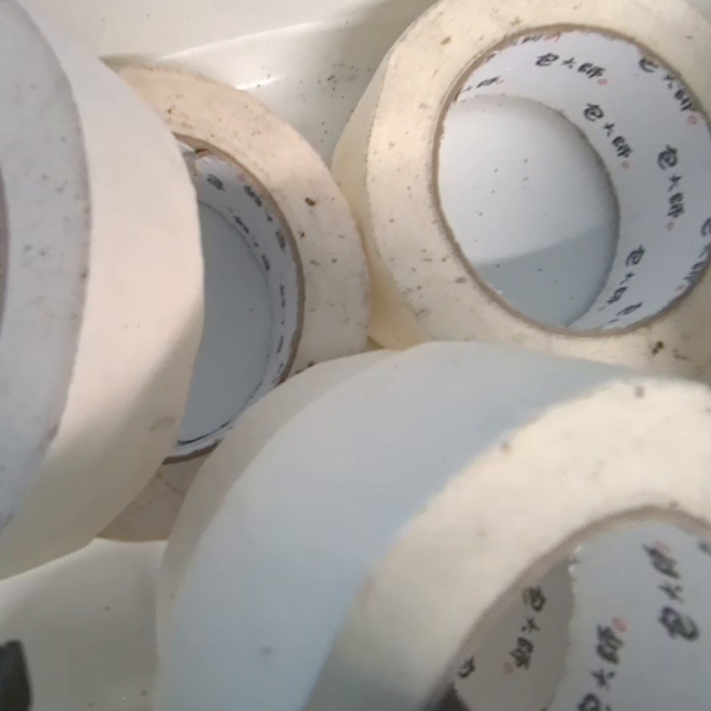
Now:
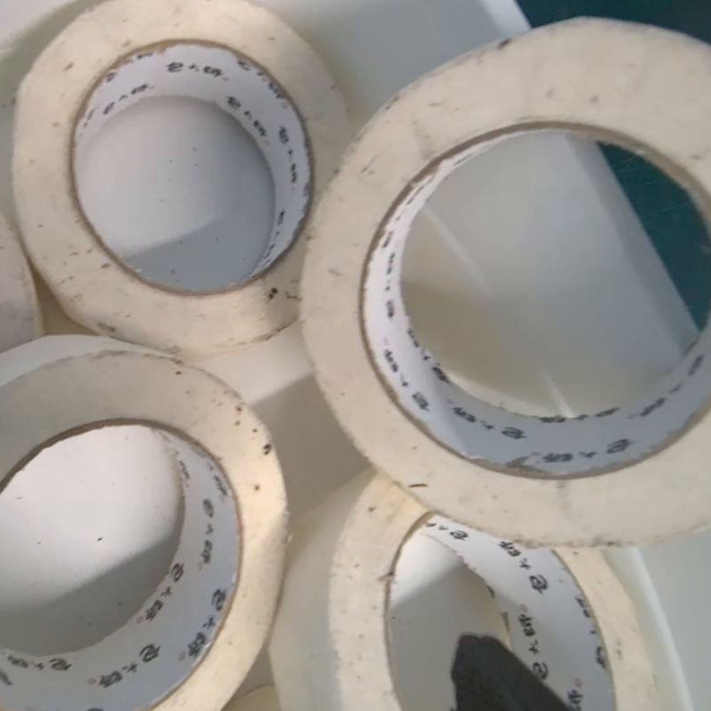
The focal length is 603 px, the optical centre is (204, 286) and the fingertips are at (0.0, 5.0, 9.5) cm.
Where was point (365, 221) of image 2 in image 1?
out of view
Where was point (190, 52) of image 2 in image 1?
[583, 42]
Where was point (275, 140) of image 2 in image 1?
[646, 162]
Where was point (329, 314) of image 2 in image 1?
out of view
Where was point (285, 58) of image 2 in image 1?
[704, 63]
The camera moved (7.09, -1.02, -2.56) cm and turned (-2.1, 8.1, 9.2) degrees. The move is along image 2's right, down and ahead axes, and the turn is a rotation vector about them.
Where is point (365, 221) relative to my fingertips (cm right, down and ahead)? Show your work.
In image 1: out of view, so can't triangulate
Depth ≈ 15.8 cm
Right of the camera = (x - centre x) × depth / focal length = (365 - 204) × 15.8 / 603 = 4.2 cm
Down from the camera = (y - centre y) × depth / focal length = (221 - 286) × 15.8 / 603 = -1.7 cm
Offset = (right, down, depth) - fingertips = (4.2, -1.7, 15.8) - (0.0, 5.0, 9.5) = (4.2, -6.7, 6.3) cm
Would closing now pinch that exact spot? no
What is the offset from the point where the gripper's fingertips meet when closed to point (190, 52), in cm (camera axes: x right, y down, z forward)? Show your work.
In image 1: (583, 42)
Lens distortion: small
Without the rotation = (583, 42) rotated by (2.1, -8.1, -9.2) degrees = (437, -14)
Shift in x = 437 - 190 = 247 px
Pixels from centre = 437 - 204 = 233 px
Depth = (focal length × move right - pixels from centre × move ahead) / shift = (603 × 7.09 - 233 × (-2.56)) / 247 = (4275.27 - (-596.48)) / 247 = 4871.75 / 247 = 19.7 cm
Right of the camera ≈ -0.5 cm
Down from the camera ≈ -7.2 cm
Offset = (right, down, depth) - fingertips = (-0.5, -7.2, 19.7) - (0.0, 5.0, 9.5) = (-0.5, -12.2, 10.2) cm
Would closing now pinch that exact spot? no
